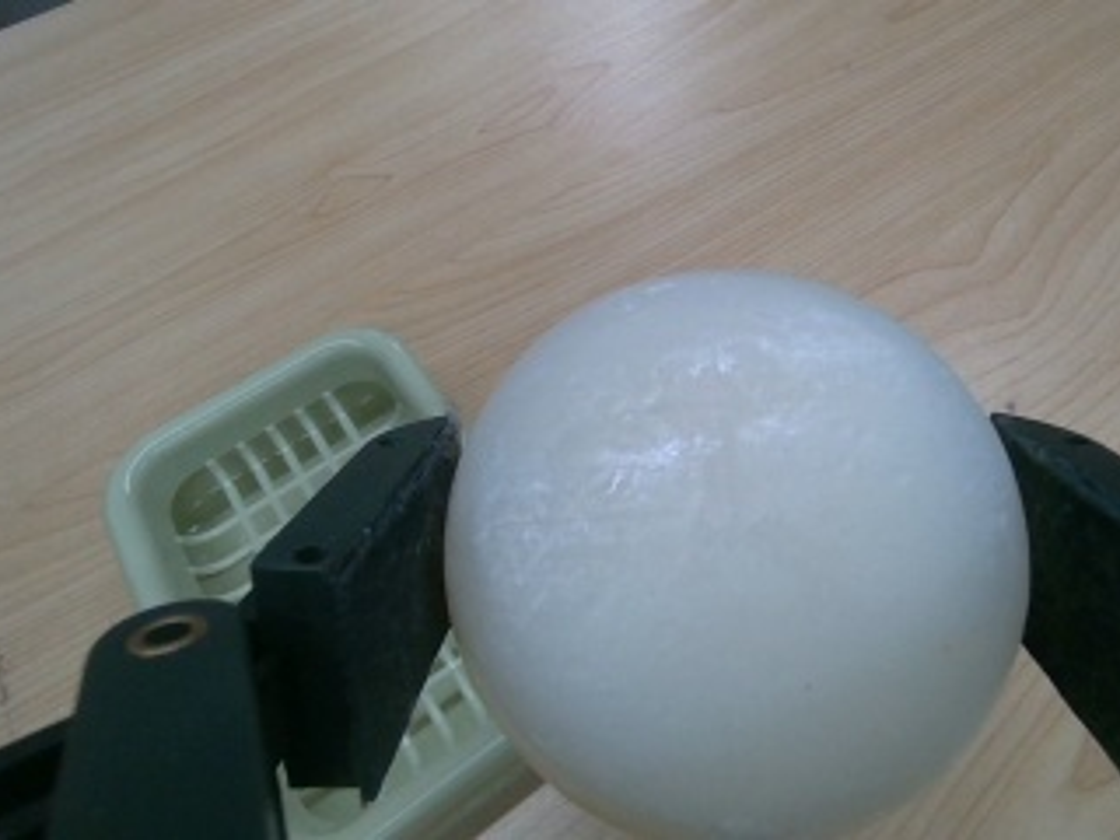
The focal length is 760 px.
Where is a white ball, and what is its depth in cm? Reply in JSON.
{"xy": [736, 544], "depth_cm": 7.1}
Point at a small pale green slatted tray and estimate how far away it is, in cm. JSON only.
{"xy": [222, 477], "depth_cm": 20.5}
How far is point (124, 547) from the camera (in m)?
0.18
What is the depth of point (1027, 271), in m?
0.25
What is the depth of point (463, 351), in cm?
24.2
